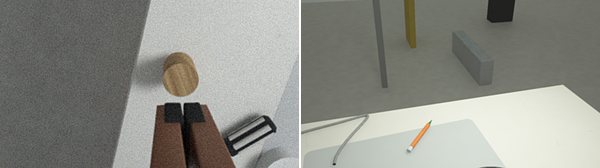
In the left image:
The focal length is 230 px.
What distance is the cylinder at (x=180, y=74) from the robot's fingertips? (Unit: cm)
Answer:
7.0 cm
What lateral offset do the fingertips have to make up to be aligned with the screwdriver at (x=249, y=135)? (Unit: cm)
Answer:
7.3 cm to the right
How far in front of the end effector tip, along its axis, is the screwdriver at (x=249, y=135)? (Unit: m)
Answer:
0.083 m
